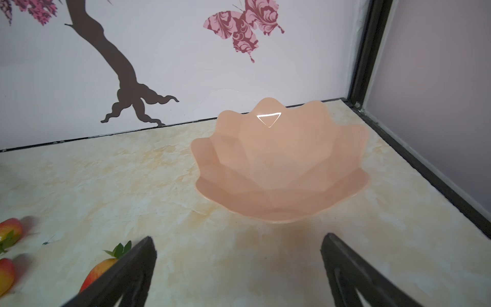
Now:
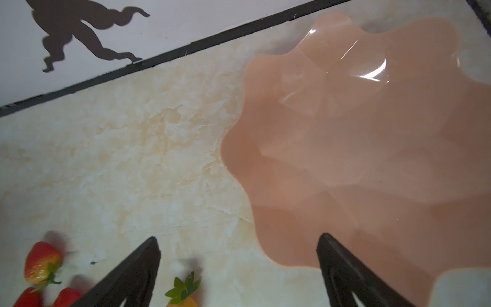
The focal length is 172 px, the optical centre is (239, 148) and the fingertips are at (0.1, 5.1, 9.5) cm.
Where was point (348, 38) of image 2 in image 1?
[278, 109]
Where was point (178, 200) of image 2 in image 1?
[149, 197]
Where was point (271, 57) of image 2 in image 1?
[235, 113]
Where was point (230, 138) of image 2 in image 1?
[198, 142]
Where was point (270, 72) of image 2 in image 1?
[233, 120]
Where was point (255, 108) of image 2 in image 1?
[221, 137]
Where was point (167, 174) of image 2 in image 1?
[149, 180]
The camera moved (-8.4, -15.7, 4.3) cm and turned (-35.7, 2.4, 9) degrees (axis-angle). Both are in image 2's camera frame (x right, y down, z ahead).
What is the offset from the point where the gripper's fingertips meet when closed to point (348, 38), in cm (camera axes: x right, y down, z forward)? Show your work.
In image 1: (278, 109)
Lens distortion: small
Corrected for the turn = (278, 109) rotated by (35.7, -2.4, -9) degrees = (266, -54)
Shift in y = -54 - 38 = -92 px
Pixels from centre = -54 - 148 = -202 px
Depth = (focal length * move down - pixels from centre * move ahead) / shift = (172 * (-15.7) - (-202) * 4.3) / (-92) = (-2700.4 - (-868.6)) / (-92) = -1831.8 / (-92) = 19.9 cm
Right of the camera ≈ 12.7 cm
Down from the camera ≈ -11.9 cm
From the fingertips = (right, down, depth) - fingertips = (12.7, -11.9, 19.9) - (0.1, 5.1, 9.5) = (12.6, -17.0, 10.4) cm
Between the fingers? no
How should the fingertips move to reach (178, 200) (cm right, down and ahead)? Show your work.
In image 1: (149, 197)
Lens distortion: small
Corrected for the turn = (149, 197) rotated by (35.7, -2.4, -9) degrees = (140, 101)
Shift in y = 101 - 200 = -99 px
Pixels from centre = 101 - 148 = -47 px
Depth = (focal length * move down - pixels from centre * move ahead) / shift = (172 * (-15.7) - (-47) * 4.3) / (-99) = (-2700.4 - (-202.1)) / (-99) = -2498.3 / (-99) = 25.2 cm
Right of the camera ≈ -9.0 cm
Down from the camera ≈ 7.1 cm
From the fingertips = (right, down, depth) - fingertips = (-9.0, 7.1, 25.2) - (0.1, 5.1, 9.5) = (-9.1, 2.0, 15.7) cm
Between the fingers? no
